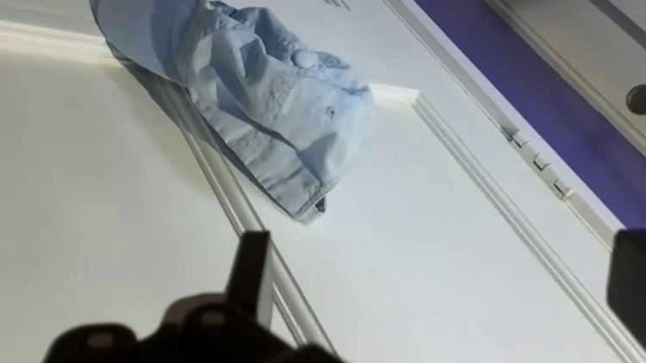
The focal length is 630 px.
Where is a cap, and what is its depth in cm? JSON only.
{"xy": [274, 101], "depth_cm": 44.2}
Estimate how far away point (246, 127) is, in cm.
46.4
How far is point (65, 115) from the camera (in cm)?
44.9
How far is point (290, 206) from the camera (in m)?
0.475
